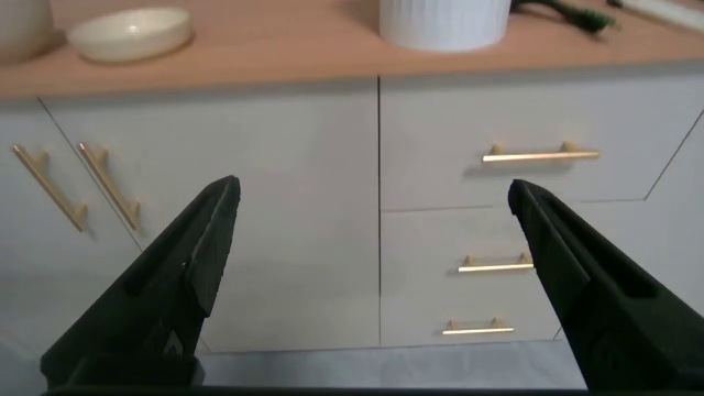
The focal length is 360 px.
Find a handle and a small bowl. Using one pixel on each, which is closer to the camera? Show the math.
Handle: pixel (74, 213), depth ≈ 50.5 cm
Small bowl: pixel (143, 37), depth ≈ 37.4 cm
Comparison: 37.4 < 50.5
Closer: small bowl
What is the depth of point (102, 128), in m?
0.426
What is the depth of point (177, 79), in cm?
36.8
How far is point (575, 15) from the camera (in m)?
0.412
